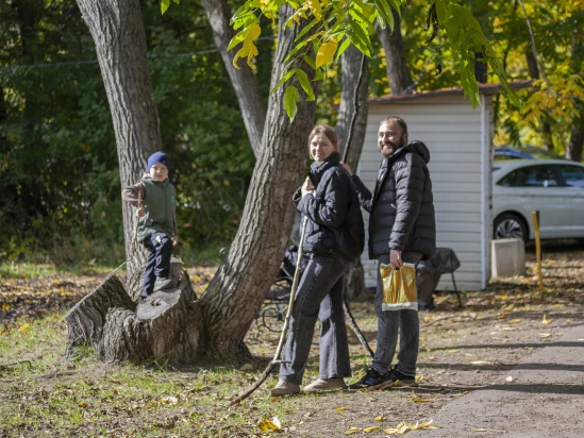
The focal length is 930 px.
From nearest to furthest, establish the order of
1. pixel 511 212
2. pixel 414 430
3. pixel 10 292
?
pixel 414 430
pixel 10 292
pixel 511 212

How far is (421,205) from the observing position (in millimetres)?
6818

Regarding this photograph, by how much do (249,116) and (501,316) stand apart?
387 centimetres

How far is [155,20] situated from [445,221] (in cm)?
880

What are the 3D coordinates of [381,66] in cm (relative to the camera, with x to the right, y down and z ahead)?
(185, -315, 1920)

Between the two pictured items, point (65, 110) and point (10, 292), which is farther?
point (65, 110)

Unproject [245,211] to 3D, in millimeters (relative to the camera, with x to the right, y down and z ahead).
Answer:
(-409, -70, 8130)

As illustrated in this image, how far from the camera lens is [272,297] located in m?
10.4

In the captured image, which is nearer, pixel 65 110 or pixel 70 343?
pixel 70 343

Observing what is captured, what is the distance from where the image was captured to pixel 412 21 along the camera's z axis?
19.9m

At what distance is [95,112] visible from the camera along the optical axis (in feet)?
60.3

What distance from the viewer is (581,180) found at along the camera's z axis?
1802 cm

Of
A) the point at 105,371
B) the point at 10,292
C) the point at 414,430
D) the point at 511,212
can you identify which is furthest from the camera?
the point at 511,212

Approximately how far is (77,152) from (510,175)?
8590mm

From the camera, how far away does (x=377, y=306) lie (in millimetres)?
6970

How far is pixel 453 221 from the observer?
43.5 ft

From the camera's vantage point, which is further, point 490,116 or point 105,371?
point 490,116

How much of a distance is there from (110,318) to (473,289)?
22.3ft

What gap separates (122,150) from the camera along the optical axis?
8.85 meters

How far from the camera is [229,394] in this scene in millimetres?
6923

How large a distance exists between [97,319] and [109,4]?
289 cm

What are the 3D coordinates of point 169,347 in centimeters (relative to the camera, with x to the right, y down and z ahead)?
(-102, 107, 778)

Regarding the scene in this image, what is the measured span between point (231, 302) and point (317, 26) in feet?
8.10
